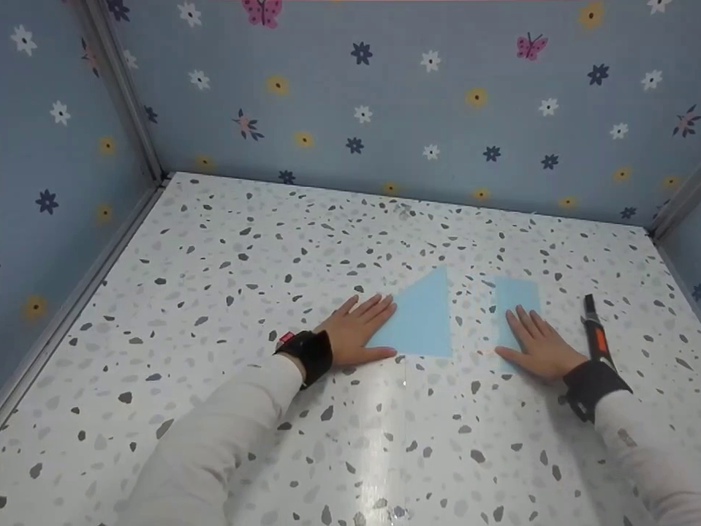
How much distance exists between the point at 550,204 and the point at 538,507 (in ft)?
2.156

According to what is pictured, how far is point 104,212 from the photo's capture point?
2.642ft

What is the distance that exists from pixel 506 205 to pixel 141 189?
820 mm

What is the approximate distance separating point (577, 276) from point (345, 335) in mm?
507

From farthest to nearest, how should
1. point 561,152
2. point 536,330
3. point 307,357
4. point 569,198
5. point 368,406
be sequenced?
point 569,198 → point 561,152 → point 536,330 → point 368,406 → point 307,357

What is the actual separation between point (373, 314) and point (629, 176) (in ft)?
2.223

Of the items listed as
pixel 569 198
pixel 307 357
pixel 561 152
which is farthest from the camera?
pixel 569 198

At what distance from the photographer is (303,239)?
30.86 inches

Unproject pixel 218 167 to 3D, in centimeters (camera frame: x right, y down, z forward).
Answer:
(-28.7, -21.1, 90.1)

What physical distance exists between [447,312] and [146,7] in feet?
2.376

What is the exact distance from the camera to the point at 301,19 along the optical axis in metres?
0.675

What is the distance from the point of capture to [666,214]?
85.0 centimetres

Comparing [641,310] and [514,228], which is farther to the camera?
[514,228]

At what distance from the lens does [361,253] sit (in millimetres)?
761

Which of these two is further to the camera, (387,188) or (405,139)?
(387,188)

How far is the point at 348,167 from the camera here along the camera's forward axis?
0.870 meters

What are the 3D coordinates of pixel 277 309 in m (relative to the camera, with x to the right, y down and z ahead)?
(-0.121, 0.079, 0.671)

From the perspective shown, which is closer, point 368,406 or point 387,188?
point 368,406

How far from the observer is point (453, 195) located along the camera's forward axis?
882 millimetres

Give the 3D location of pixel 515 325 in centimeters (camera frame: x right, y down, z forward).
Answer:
(29.1, 11.1, 64.7)

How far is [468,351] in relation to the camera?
622 millimetres

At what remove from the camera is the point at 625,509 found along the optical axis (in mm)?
467

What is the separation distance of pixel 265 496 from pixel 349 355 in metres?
0.204
